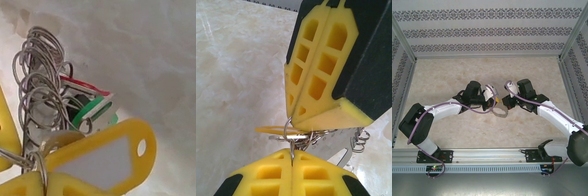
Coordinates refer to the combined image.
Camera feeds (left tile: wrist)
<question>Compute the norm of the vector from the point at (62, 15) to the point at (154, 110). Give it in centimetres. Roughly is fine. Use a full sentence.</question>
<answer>A string stretched from the point at (62, 15) to the point at (154, 110) would measure 10 cm.</answer>
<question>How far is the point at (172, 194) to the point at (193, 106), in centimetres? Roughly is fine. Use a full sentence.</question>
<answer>In the real scene, the point at (172, 194) and the point at (193, 106) are separated by 5 cm, point to point.</answer>
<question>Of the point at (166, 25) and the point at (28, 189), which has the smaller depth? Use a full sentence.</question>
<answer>The nearer to the camera, of the point at (166, 25) and the point at (28, 189), is the point at (28, 189).</answer>
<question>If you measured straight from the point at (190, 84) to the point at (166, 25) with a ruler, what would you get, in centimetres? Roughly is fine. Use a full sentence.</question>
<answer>The point at (166, 25) lies at a distance from the point at (190, 84) of about 4 cm.</answer>
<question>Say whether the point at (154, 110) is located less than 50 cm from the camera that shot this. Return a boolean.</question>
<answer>True</answer>
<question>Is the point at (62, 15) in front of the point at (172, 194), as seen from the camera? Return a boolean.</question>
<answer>False</answer>
